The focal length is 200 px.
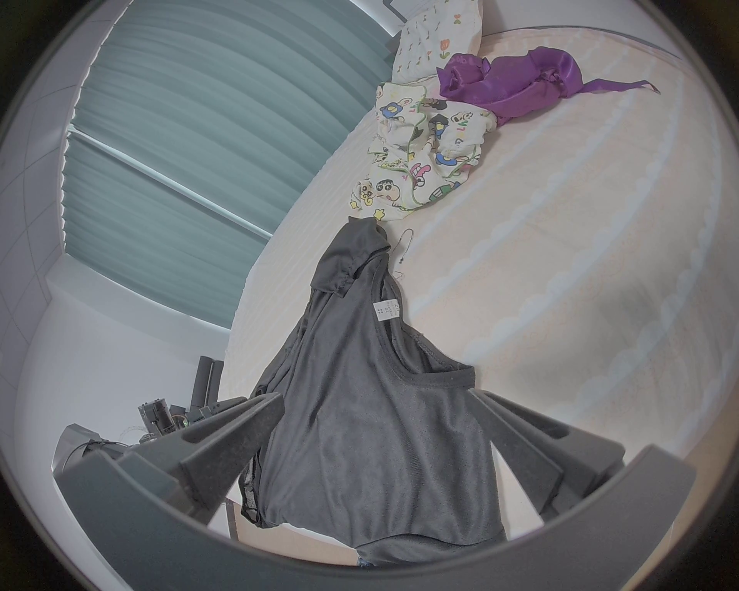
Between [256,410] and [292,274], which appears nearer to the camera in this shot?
[256,410]

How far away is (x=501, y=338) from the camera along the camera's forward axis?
140 millimetres

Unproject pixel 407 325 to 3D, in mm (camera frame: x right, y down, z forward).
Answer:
(41, 32, 212)

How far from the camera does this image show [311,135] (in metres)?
1.138

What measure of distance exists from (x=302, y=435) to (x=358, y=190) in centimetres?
42.7

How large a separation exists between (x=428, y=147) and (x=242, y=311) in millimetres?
1191

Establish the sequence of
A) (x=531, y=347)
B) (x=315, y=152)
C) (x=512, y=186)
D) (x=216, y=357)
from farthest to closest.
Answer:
1. (x=216, y=357)
2. (x=315, y=152)
3. (x=512, y=186)
4. (x=531, y=347)

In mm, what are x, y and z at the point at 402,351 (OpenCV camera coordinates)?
(33, 55, 190)

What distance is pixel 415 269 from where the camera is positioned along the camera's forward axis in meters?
0.234

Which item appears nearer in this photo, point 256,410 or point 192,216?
point 256,410

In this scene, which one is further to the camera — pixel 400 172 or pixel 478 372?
pixel 400 172

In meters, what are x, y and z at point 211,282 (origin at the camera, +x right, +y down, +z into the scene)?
(-1.674, -0.143, 1.784)

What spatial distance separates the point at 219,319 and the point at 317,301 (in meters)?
2.588

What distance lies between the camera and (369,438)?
17.7 centimetres

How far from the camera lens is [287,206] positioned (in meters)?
1.480

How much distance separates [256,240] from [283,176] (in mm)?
625

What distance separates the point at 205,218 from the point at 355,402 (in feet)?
6.298

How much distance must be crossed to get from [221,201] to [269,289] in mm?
1218

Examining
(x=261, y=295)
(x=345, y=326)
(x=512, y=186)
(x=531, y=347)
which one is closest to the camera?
(x=531, y=347)

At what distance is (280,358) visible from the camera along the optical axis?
0.397m

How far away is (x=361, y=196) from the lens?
341 mm

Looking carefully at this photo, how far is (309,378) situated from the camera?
0.954 feet

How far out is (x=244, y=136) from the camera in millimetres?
1014
